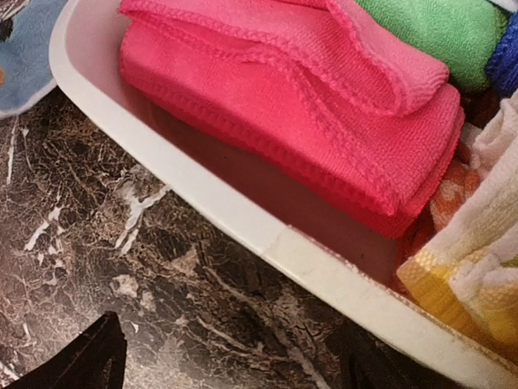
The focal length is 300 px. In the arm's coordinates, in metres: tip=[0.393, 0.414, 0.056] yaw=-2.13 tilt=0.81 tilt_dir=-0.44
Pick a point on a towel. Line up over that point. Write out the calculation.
Towel: at (4, 75)
Where the gripper would land: (244, 318)
Offset right in the image ≈ -0.181 m
Offset up in the image ≈ 0.155 m
Image right, in the arm's axes = (cos(yaw), sin(yaw)) = (cos(-2.13), sin(-2.13)) = (-0.531, -0.848)
Image up, in the arm's axes = (-sin(yaw), cos(yaw)) = (0.848, -0.531)
Move = offset right × image right + offset up × image up = -0.181 × (-0.531, -0.848) + 0.155 × (0.848, -0.531) = (0.228, 0.071) m
New position = tip + move = (0.393, 0.414) + (0.228, 0.071) = (0.621, 0.485) m
Distance to move = √(0.228² + 0.071²) = 0.239 m
Already lined up (within 0.02 m)? 0.239 ≥ 0.02, so no
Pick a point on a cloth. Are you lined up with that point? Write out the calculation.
Cloth: at (313, 88)
Where the gripper would land: (244, 318)
Offset right in the image ≈ 0.030 m
Offset up in the image ≈ 0.073 m
Image right, in the arm's axes = (cos(yaw), sin(yaw)) = (cos(-2.13), sin(-2.13)) = (-0.531, -0.848)
Image up, in the arm's axes = (-sin(yaw), cos(yaw)) = (0.848, -0.531)
Move = offset right × image right + offset up × image up = 0.030 × (-0.531, -0.848) + 0.073 × (0.848, -0.531) = (0.046, -0.064) m
New position = tip + move = (0.393, 0.414) + (0.046, -0.064) = (0.439, 0.350) m
Distance to move = √(0.046² + (-0.064)²) = 0.079 m
Lined up (within 0.02 m)? 0.079 ≥ 0.02, so no
